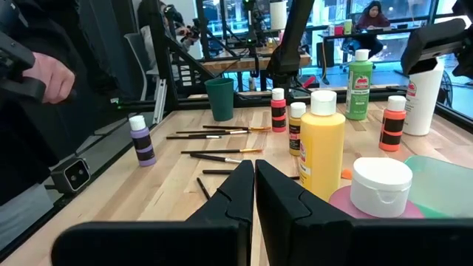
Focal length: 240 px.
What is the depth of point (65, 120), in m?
2.311
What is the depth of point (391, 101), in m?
0.422
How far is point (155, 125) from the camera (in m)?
0.691
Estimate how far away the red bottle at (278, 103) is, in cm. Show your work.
Real size ≈ 10.2 cm
Edges: (278, 88), (278, 131)
Size in pixels = 131 − 88 = 43 px
Depth = focal length × real size ÷ size in pixels = 240 × 10.2 ÷ 43 = 56.9 cm
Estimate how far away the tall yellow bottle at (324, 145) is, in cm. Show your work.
Real size ≈ 4.7 cm
Edges: (300, 145), (343, 146)
Size in pixels = √((343 − 300)² + (146 − 145)²) = 43 px
Depth = focal length × real size ÷ size in pixels = 240 × 4.7 ÷ 43 = 26.2 cm
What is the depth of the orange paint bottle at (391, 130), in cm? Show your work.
Real size ≈ 10.1 cm
Edges: (389, 150), (397, 96)
Size in pixels = √((397 − 389)² + (150 − 96)²) = 55 px
Depth = focal length × real size ÷ size in pixels = 240 × 10.1 ÷ 55 = 44.1 cm
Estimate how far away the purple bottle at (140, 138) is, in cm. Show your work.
Real size ≈ 10.2 cm
Edges: (135, 116), (148, 166)
Size in pixels = √((148 − 135)² + (166 − 116)²) = 52 px
Depth = focal length × real size ÷ size in pixels = 240 × 10.2 ÷ 52 = 47.1 cm
